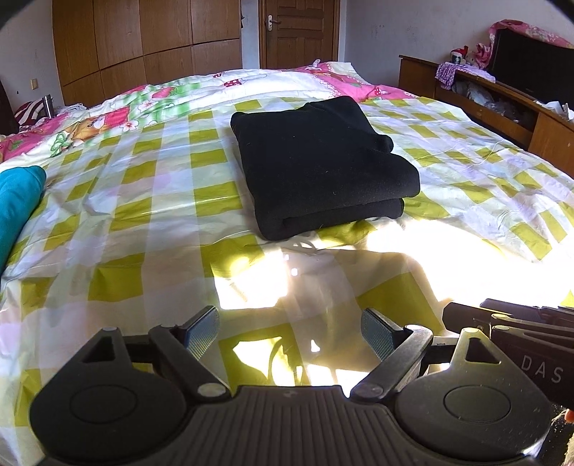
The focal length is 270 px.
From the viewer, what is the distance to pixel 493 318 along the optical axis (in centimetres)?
10.4

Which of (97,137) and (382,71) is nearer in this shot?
(97,137)

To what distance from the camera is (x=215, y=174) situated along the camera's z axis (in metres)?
0.35

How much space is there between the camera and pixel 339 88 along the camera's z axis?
0.66 m

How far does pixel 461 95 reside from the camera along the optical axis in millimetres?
935

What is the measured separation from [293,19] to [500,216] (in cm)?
296.8

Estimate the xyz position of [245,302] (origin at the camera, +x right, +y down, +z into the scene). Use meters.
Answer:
(-0.034, 0.041, 0.196)

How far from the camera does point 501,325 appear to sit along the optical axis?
0.317 ft

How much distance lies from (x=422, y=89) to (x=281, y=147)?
1371 millimetres

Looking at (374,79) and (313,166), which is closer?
(313,166)

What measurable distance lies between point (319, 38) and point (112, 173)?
116.55 inches

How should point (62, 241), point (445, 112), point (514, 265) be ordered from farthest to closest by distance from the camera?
point (445, 112)
point (62, 241)
point (514, 265)

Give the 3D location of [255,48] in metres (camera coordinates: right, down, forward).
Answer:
(-0.363, -2.065, 2.178)

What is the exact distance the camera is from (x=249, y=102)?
55.4cm

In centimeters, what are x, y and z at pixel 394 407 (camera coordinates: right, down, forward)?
(2.6, 4.0, 5.4)

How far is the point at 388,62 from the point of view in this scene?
6.094 feet

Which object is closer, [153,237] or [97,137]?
[153,237]

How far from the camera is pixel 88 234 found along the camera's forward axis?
25.0 centimetres

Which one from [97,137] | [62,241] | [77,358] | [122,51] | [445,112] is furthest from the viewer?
[122,51]

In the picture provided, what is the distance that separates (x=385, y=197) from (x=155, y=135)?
46.4 centimetres

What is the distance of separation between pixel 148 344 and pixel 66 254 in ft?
0.80

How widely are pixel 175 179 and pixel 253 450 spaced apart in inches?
14.16

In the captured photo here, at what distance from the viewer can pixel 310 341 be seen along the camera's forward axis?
18.0cm
